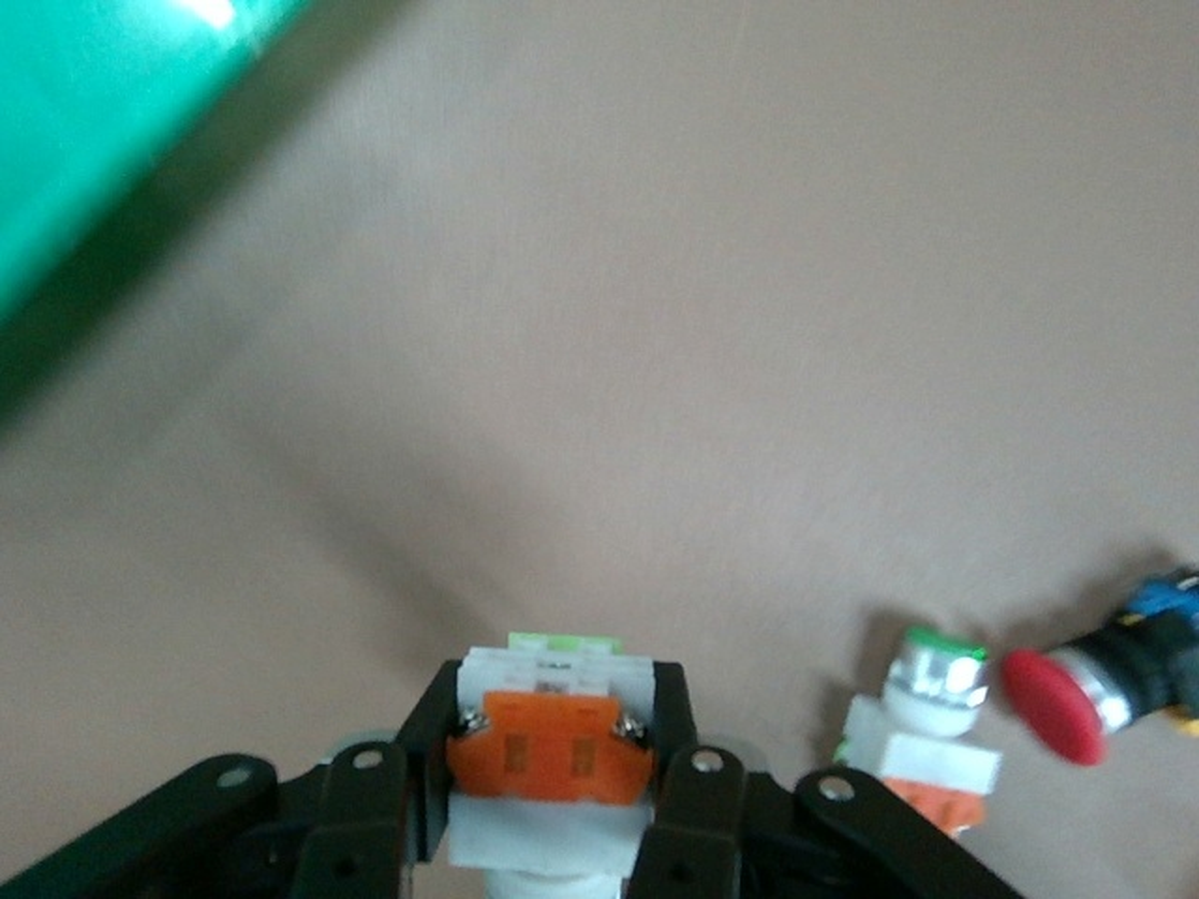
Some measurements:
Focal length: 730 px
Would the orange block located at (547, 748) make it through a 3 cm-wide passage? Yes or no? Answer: Yes
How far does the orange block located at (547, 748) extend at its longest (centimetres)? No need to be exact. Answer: Around 4 cm
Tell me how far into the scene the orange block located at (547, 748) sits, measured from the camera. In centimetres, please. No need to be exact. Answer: Around 13 cm
